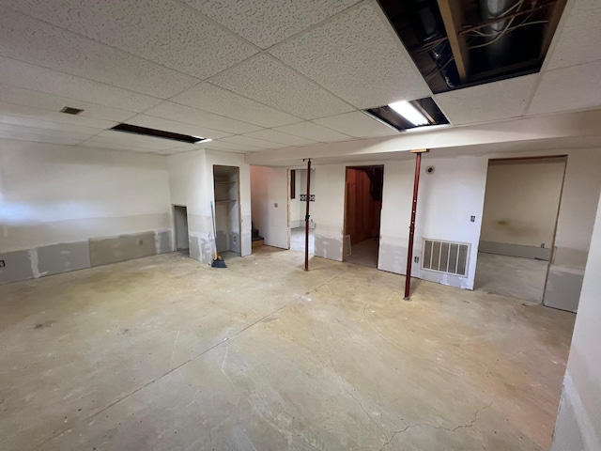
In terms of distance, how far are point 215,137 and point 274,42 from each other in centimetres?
266

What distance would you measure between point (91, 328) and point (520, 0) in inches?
169

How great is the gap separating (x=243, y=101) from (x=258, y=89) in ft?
1.04

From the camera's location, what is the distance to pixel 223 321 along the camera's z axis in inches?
113

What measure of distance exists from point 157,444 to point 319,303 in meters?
2.22

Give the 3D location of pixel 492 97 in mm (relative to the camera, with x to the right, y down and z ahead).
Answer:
(1520, -1015, 1893)

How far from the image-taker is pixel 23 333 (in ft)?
8.56

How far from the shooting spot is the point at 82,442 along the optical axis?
1511 millimetres

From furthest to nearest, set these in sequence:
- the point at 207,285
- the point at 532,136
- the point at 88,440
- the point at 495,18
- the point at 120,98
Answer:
1. the point at 207,285
2. the point at 532,136
3. the point at 120,98
4. the point at 88,440
5. the point at 495,18

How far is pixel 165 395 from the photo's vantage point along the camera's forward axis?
1.86m

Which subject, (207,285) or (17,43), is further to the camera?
(207,285)

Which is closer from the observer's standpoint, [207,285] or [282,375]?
[282,375]

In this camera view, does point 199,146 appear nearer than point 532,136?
No

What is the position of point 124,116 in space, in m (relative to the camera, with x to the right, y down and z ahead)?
(-1.87, -1.15, 2.54)

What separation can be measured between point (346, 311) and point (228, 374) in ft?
5.39

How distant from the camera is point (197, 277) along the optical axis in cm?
427

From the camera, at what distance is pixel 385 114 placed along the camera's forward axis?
8.68ft

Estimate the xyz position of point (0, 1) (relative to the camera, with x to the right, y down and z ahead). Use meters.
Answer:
(-1.18, -0.88, 0.94)

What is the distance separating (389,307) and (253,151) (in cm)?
389

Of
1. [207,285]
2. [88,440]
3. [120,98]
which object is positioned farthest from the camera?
[207,285]

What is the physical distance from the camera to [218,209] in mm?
5867

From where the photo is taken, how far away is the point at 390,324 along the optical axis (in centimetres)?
286

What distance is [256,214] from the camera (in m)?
6.99
